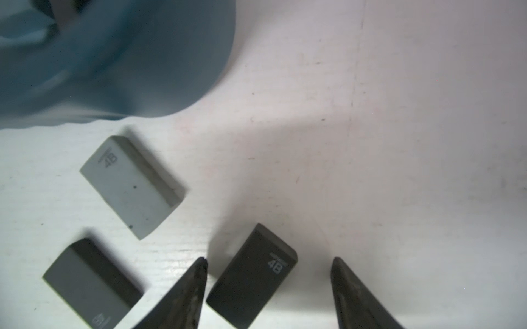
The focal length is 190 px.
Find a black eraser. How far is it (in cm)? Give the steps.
Location: (262, 263)
Edges: (230, 262), (273, 293)
Size in pixels = sqrt((273 - 230)**2 + (293 - 262)**2) = 53 px
Actual size ~ 2.6 cm
Depth = focal length * actual size / size in pixels = 190 * 2.6 / 53 = 9.3 cm
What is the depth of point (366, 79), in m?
0.088
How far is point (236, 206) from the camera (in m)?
0.097
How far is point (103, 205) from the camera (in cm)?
10.0
